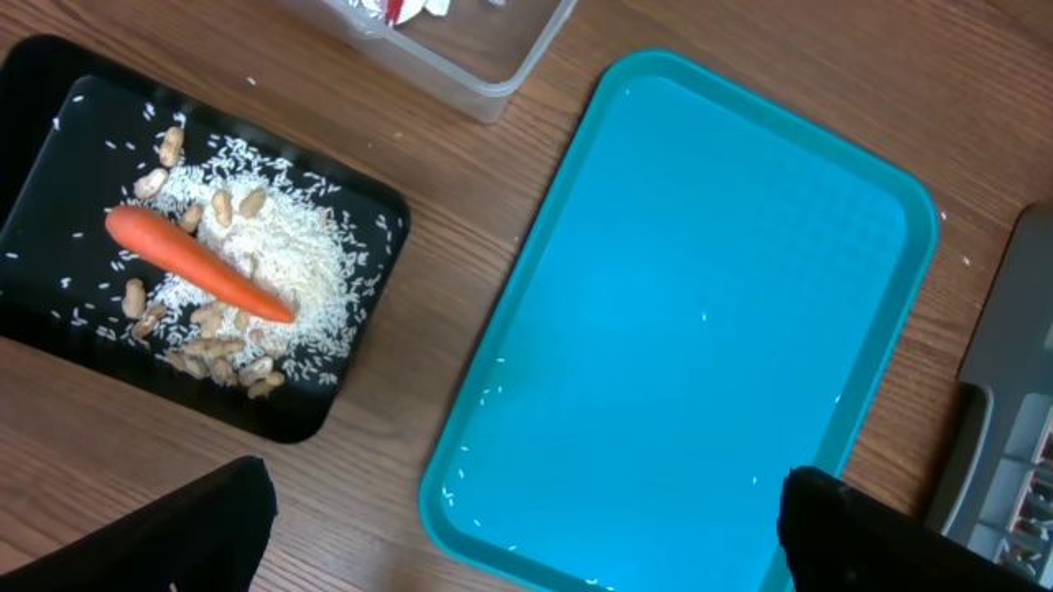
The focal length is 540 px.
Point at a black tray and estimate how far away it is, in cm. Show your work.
Position in the image: (50, 99)
Endpoints: (106, 374), (222, 112)
Span in pixels = sqrt((222 - 106)**2 + (374 - 112)**2) = 287 px
Physical span ~ 19.2 cm
Distance from the camera = focal length * physical span / span in pixels = 540 * 19.2 / 287 = 36.1 cm
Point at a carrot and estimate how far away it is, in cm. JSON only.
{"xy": [198, 263], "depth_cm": 35.5}
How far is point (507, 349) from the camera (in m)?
0.406
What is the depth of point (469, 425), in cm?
40.3
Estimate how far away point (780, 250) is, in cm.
42.9
